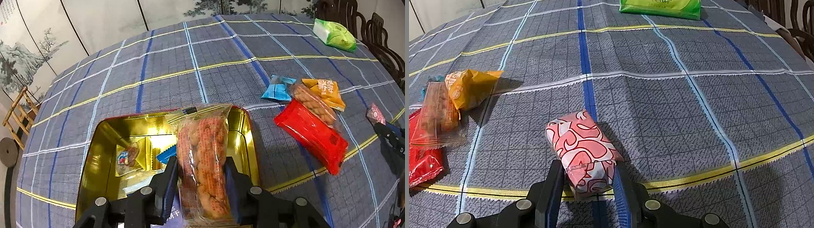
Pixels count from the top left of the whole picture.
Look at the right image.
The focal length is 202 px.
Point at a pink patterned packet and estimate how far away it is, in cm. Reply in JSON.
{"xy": [583, 151], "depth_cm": 11.7}
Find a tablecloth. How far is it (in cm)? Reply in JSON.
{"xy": [651, 102], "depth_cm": 16.7}
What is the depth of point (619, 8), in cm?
31.7
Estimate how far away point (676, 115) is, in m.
0.154
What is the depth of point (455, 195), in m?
0.126
